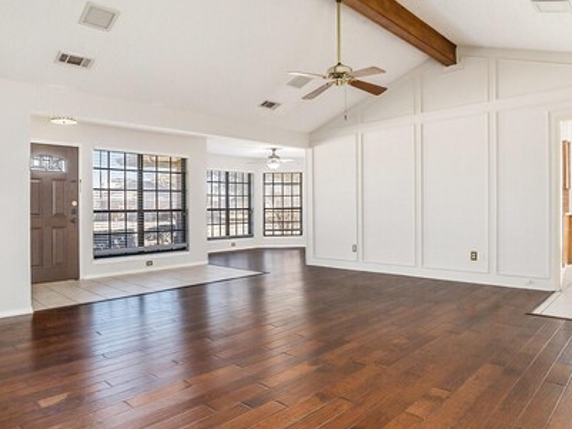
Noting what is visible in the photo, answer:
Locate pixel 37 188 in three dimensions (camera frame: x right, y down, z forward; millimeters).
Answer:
(-3644, -377, 6133)

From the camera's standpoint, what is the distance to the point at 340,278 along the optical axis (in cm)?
650

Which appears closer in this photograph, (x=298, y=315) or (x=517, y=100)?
(x=298, y=315)

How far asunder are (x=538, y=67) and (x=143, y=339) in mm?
5593

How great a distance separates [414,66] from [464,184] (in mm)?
1930

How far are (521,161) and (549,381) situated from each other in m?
3.67

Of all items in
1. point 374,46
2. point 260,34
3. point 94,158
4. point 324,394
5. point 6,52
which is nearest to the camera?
point 324,394

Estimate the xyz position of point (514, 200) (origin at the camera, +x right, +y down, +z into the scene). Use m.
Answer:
(2.98, -0.19, 5.68)

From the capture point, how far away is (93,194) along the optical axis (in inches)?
266

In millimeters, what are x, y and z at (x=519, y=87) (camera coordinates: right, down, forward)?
(3017, -1643, 5628)

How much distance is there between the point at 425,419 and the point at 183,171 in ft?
21.6

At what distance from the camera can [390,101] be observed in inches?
269

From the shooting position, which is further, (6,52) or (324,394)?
(6,52)

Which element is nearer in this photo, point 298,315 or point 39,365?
point 39,365

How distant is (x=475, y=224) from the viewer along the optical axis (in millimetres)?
6016

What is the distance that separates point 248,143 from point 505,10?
14.2ft

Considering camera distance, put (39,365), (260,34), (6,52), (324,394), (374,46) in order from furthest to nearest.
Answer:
(374,46)
(260,34)
(6,52)
(39,365)
(324,394)

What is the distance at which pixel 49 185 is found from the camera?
624 cm

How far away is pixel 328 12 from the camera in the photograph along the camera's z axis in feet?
15.2

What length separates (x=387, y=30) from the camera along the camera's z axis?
5049mm

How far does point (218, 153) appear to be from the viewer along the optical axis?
1009 cm

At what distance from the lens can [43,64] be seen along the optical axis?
4.23 meters

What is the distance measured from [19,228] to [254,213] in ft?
23.3
